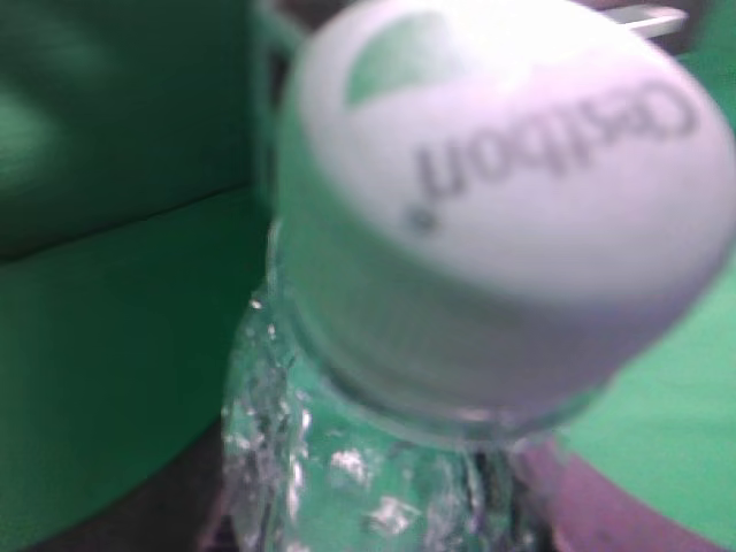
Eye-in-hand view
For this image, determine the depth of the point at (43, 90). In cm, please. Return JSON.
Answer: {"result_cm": 47.0}
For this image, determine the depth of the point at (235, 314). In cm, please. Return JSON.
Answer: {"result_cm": 51.2}
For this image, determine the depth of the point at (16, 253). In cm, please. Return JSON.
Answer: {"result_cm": 53.1}
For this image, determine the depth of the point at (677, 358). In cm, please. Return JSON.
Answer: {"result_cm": 51.3}
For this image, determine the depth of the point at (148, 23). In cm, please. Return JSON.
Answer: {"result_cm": 49.0}
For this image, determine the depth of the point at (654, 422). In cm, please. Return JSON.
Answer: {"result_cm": 45.8}
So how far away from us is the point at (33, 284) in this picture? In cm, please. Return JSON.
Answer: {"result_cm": 51.8}
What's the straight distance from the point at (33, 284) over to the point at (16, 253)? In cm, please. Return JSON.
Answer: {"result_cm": 3.9}
